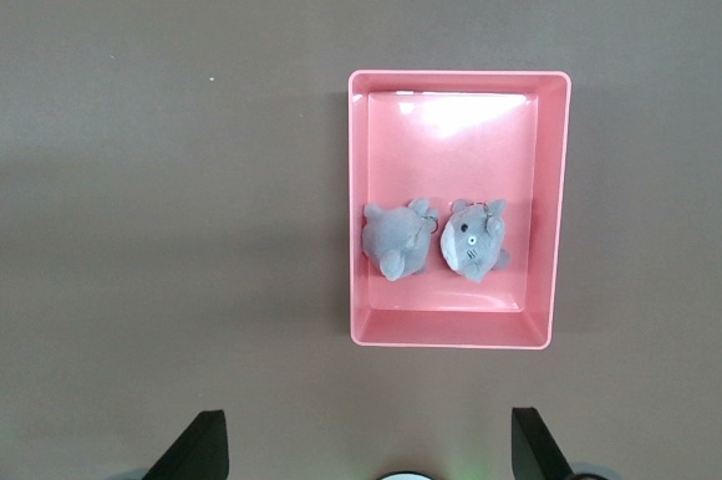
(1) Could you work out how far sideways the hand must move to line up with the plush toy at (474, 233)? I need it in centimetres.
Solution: 10.3 to the right
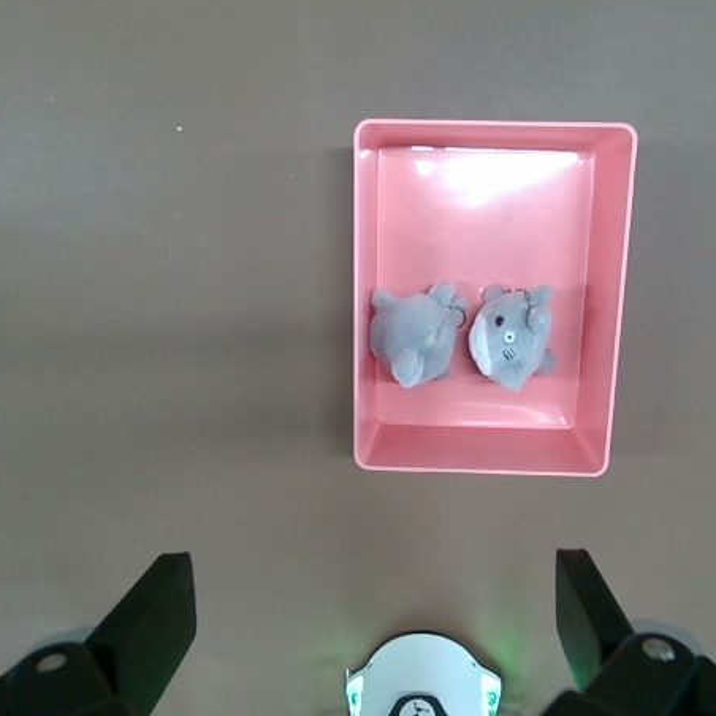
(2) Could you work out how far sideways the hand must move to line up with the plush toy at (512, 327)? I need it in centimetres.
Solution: 10.6 to the right
